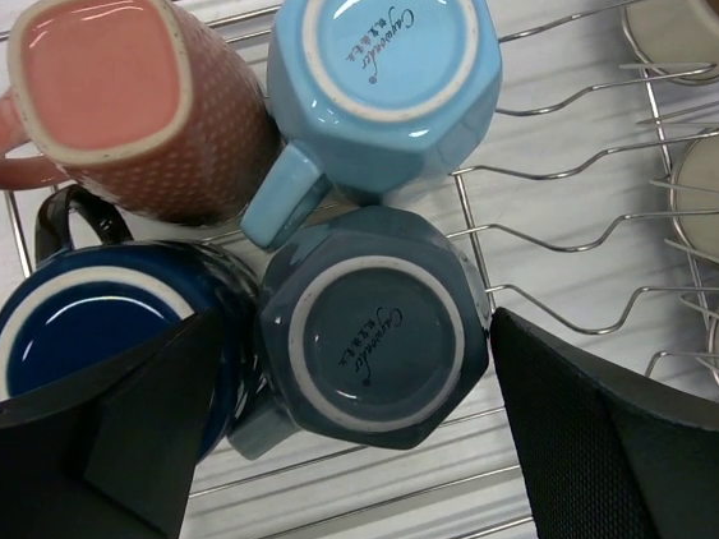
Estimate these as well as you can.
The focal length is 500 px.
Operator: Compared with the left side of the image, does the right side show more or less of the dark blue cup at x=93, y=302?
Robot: less
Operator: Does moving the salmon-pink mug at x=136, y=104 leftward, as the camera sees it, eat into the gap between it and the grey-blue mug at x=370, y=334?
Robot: no
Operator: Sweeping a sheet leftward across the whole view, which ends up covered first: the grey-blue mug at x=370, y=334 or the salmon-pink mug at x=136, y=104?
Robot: the grey-blue mug
